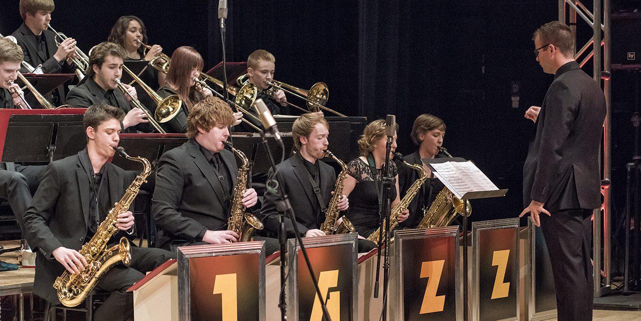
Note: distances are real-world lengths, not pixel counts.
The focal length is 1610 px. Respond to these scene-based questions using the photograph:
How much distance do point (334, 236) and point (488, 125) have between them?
6.20 metres

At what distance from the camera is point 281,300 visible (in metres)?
6.25

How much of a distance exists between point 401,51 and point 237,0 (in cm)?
174

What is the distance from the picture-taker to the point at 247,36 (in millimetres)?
15164

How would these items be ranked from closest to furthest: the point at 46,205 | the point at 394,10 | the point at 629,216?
the point at 46,205, the point at 629,216, the point at 394,10

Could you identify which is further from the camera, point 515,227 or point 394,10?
point 394,10

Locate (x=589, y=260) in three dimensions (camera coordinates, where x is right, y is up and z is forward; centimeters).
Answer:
(145, -54, 867)

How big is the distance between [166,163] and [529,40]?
5.68 metres

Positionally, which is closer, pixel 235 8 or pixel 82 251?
pixel 82 251

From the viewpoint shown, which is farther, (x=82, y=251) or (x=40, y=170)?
(x=40, y=170)

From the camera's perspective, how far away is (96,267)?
793 centimetres

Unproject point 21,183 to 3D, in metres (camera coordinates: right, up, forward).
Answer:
(-1.76, -0.14, 9.46)

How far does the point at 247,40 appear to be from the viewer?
1516cm

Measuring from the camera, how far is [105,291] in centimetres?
809

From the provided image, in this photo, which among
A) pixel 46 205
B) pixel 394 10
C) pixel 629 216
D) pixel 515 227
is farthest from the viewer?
pixel 394 10

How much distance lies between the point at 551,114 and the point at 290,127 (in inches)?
123

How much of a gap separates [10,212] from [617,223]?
16.6 feet

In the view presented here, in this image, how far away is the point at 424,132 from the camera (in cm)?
1180

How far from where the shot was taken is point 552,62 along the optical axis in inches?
349

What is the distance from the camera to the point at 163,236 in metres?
8.80

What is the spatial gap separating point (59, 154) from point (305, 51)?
245 inches

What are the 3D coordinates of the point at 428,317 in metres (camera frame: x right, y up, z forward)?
(0.60, -0.86, 8.86)

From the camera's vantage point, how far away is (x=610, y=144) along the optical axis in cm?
1139
